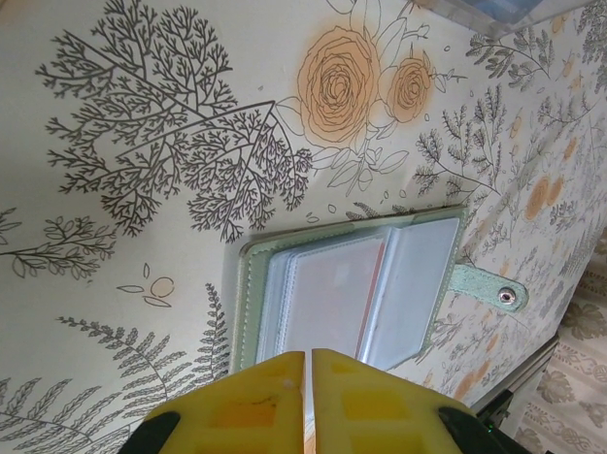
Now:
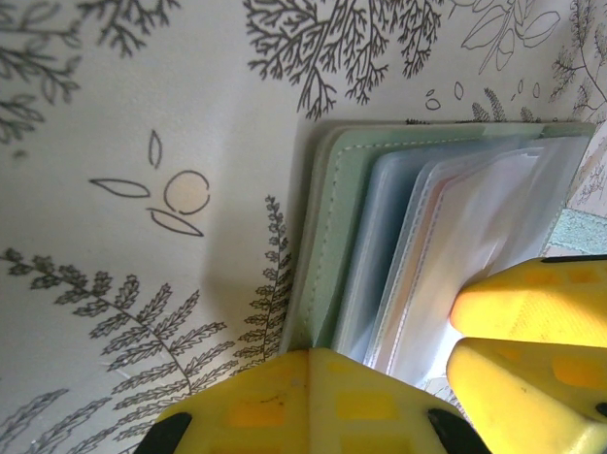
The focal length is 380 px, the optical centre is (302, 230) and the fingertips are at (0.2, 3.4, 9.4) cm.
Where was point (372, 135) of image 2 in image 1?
[270, 244]
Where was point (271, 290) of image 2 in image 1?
[213, 332]
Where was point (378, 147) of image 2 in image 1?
[274, 249]
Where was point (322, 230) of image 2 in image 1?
[245, 297]
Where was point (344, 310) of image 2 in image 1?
[262, 343]
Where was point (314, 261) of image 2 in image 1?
[242, 314]
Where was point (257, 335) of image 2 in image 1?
[206, 358]
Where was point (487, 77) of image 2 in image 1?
[353, 196]
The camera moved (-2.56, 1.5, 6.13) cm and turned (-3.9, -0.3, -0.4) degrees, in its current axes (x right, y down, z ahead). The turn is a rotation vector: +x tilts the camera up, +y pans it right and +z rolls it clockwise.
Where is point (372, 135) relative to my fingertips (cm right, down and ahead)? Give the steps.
In image 1: (270, 244)
Lens distortion: small
Without the rotation = (270, 244) rotated by (3.9, 0.3, 0.4) degrees = (272, 218)
Shift in x = 272 - 372 = -100 px
Pixels from centre = 272 - 302 = -30 px
Depth = (focal length * move right - pixels from centre * move ahead) / shift = (380 * (-2.56) - (-30) * 6.13) / (-100) = (-972.8 - (-183.9)) / (-100) = -788.9 / (-100) = 7.9 cm
Right of the camera = (x - centre x) * depth / focal length = (372 - 302) * 7.9 / 380 = 1.5 cm
Down from the camera = (y - centre y) * depth / focal length = (135 - 230) * 7.9 / 380 = -2.0 cm
From the fingertips = (right, down, depth) - fingertips = (1.5, -2.0, 7.9) - (0.2, 3.4, 9.4) = (1.3, -5.4, -1.5) cm
Would closing now pinch that exact spot? no
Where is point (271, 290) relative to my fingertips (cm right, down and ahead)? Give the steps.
In image 1: (213, 332)
Lens distortion: small
Without the rotation = (213, 332) rotated by (3.9, 0.3, 0.4) degrees = (216, 304)
Shift in x = 216 - 271 = -55 px
Pixels from centre = 216 - 302 = -86 px
Depth = (focal length * move right - pixels from centre * move ahead) / shift = (380 * (-2.56) - (-86) * 6.13) / (-55) = (-972.8 - (-527.18)) / (-55) = -445.62 / (-55) = 8.1 cm
Right of the camera = (x - centre x) * depth / focal length = (271 - 302) * 8.1 / 380 = -0.7 cm
Down from the camera = (y - centre y) * depth / focal length = (290 - 230) * 8.1 / 380 = 1.3 cm
From the fingertips = (right, down, depth) - fingertips = (-0.7, 1.3, 8.1) - (0.2, 3.4, 9.4) = (-0.9, -2.1, -1.3) cm
Would closing now pinch that exact spot? no
